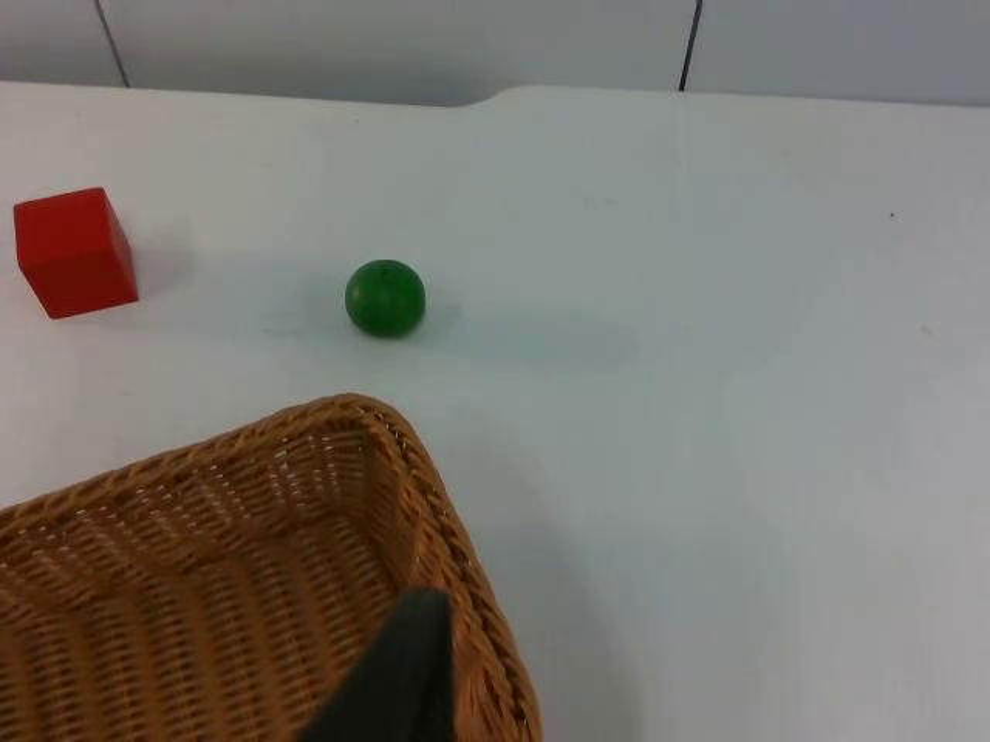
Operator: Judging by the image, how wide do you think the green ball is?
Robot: ~43 mm
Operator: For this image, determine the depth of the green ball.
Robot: ~515 mm
